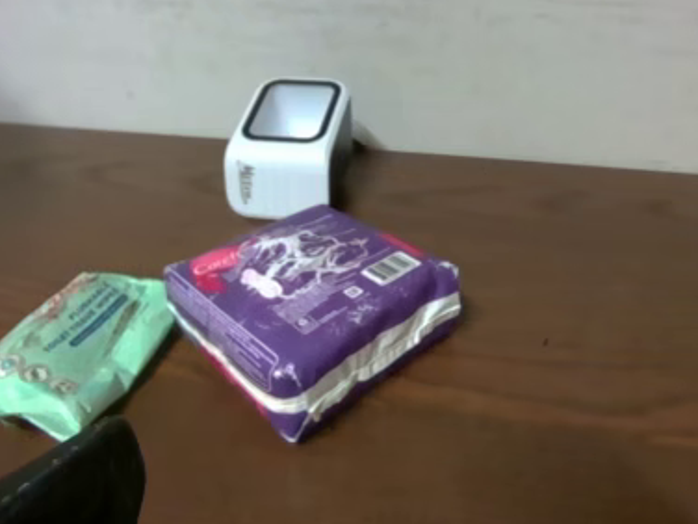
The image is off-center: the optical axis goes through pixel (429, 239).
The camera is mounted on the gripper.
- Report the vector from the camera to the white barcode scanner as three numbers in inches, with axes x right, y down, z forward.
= [-4.3, -2.7, 18.5]
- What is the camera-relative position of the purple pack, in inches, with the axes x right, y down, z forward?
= [-2.3, 1.2, 12.2]
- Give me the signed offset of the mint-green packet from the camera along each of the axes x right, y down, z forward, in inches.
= [-7.4, 2.5, 12.4]
